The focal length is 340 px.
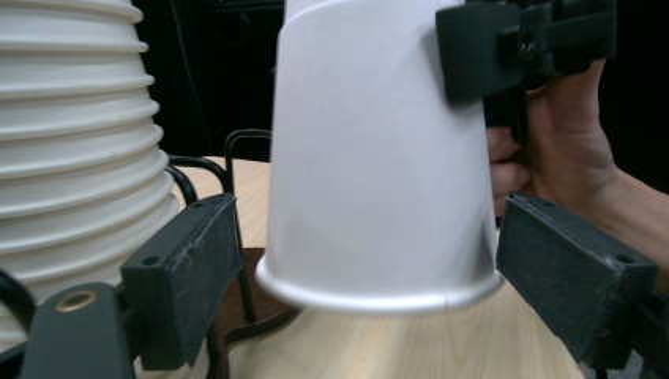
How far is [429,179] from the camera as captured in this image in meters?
0.106

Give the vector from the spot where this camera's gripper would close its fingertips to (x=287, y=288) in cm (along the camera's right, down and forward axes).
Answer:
(-2.6, 2.6, 0.3)

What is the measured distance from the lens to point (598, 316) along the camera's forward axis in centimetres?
6.6

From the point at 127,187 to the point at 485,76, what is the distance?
133 mm

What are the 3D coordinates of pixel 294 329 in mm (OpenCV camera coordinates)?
(-30, 102, 250)

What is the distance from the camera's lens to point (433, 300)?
0.107 m

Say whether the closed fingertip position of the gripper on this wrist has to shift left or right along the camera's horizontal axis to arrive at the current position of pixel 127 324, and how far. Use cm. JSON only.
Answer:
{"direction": "left", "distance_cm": 4.7}

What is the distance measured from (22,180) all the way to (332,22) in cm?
11.0

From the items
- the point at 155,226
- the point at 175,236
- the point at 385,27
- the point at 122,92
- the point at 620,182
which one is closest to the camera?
the point at 175,236

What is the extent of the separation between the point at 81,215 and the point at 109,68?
5.3 centimetres

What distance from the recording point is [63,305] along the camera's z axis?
61 millimetres

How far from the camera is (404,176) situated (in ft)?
0.344

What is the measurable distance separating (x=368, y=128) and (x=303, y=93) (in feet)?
0.079

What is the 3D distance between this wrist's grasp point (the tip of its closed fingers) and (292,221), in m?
0.024

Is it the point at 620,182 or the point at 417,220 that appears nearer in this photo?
the point at 417,220

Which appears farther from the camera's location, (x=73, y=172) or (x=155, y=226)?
(x=155, y=226)

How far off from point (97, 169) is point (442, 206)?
121 millimetres

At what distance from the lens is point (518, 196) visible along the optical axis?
0.307 feet

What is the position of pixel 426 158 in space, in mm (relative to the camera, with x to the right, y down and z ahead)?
(28, -10, 106)

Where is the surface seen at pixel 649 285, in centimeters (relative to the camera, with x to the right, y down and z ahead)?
(5.8, 1.7, 6.3)

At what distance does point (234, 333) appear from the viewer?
0.770ft

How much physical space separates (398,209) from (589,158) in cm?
13.1

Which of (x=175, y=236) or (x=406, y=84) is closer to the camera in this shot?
(x=175, y=236)

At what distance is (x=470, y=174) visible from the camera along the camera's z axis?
113 millimetres

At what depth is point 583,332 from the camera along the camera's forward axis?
0.070 m

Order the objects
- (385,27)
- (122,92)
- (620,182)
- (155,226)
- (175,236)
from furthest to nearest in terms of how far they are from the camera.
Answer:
1. (620,182)
2. (155,226)
3. (122,92)
4. (385,27)
5. (175,236)

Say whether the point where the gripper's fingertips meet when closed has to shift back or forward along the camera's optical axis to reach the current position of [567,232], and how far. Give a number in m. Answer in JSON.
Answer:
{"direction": "back", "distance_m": 0.038}
